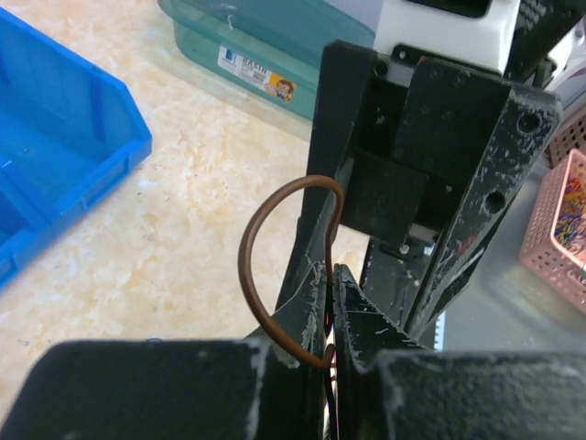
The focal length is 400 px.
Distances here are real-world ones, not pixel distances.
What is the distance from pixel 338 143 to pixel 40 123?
483mm

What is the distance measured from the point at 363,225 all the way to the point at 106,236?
356 millimetres

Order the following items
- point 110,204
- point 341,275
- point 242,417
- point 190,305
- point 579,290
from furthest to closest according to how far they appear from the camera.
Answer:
point 579,290, point 110,204, point 190,305, point 341,275, point 242,417

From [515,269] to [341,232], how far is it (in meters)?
0.318

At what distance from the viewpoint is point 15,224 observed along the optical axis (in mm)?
401

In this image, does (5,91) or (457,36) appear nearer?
(457,36)

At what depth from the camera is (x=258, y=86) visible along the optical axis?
0.636 meters

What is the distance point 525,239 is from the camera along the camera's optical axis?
0.670 m

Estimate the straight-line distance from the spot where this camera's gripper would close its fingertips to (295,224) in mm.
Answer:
406

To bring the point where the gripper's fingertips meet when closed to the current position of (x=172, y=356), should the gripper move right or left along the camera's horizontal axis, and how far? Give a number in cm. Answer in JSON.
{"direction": "left", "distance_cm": 2.4}

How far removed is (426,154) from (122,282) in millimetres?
378

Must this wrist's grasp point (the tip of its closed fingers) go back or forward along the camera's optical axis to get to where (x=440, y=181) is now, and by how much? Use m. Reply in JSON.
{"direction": "forward", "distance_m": 0.032}

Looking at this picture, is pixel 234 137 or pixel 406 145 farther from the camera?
pixel 234 137

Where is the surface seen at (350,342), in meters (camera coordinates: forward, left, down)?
(0.076, -0.011, 0.024)

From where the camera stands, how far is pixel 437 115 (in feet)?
0.548

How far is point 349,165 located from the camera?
0.605ft

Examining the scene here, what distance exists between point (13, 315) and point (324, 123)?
0.387 meters

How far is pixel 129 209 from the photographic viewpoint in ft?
1.618

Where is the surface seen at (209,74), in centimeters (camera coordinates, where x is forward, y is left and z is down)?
(65.3, 13.4, -23.5)

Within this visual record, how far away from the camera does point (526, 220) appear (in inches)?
27.76

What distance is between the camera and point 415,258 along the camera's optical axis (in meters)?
0.579

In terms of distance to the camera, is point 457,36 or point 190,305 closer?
point 457,36

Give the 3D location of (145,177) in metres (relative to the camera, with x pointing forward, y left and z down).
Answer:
(0.522, 0.187, -0.054)

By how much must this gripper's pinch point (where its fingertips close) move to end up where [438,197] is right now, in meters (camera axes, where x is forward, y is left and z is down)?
(0.038, -0.057, -0.030)

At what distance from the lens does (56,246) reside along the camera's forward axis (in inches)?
17.59

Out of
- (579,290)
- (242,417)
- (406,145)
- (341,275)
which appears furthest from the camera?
(579,290)

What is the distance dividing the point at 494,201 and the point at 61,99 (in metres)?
0.513
